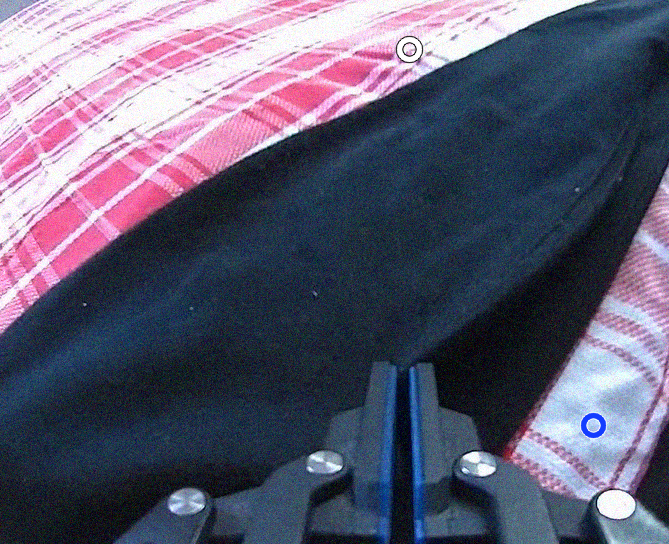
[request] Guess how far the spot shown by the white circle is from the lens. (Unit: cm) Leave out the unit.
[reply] 28.5
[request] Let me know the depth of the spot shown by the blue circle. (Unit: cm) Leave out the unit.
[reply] 13.5
